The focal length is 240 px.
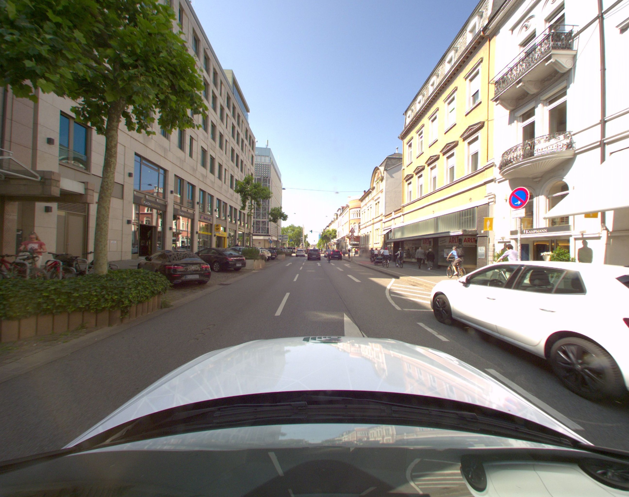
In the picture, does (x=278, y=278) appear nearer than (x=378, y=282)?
No

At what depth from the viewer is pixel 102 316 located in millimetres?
4720

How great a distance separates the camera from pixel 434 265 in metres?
19.7

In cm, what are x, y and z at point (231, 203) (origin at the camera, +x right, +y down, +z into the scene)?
(-1399, -687, 3774)

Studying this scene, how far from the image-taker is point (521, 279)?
3473mm

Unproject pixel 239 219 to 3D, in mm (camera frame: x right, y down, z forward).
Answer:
(-14475, -5079, 43036)

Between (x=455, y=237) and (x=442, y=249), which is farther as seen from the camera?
(x=442, y=249)

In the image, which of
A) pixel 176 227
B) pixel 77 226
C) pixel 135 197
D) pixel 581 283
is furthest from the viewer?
pixel 176 227

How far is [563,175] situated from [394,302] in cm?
950

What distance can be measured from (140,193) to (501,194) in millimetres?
24083

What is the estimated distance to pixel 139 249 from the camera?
89.0ft

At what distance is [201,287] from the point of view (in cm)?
941

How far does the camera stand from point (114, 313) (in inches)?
191

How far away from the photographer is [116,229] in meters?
15.7

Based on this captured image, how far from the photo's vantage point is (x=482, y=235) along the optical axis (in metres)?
14.1

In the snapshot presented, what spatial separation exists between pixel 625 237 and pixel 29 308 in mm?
15733

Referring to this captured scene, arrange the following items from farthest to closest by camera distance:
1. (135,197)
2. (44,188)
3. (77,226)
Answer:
(135,197), (77,226), (44,188)

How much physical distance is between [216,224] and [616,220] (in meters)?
34.3

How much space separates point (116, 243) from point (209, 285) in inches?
426

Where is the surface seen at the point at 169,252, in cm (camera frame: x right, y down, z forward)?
(-1362, 49, 2144)

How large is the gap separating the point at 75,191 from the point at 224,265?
719 centimetres

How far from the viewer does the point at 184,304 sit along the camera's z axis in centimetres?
668
